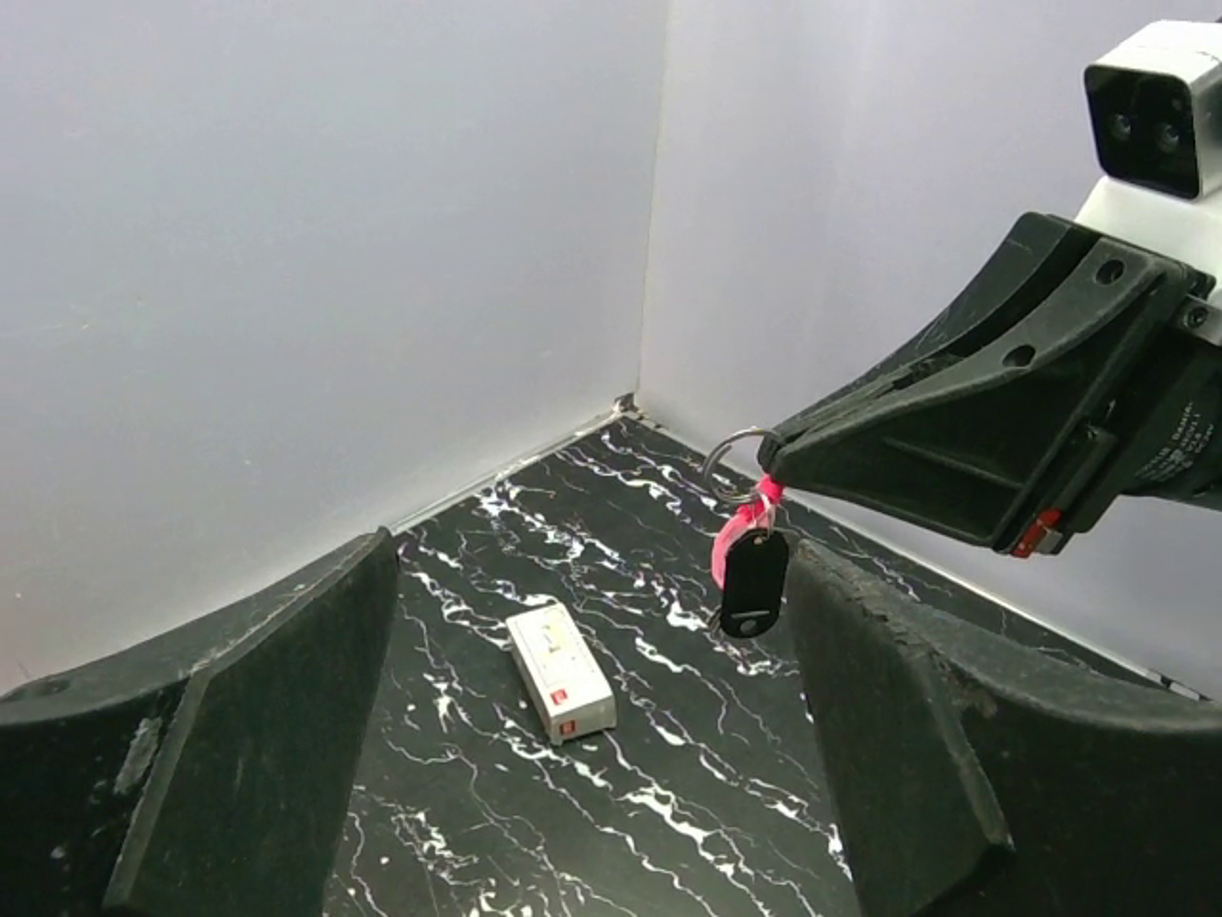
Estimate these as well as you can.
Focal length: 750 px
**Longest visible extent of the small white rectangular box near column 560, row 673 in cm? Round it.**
12

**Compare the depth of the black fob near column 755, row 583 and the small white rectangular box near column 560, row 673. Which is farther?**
small white rectangular box

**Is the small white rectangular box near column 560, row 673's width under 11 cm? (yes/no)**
Yes.

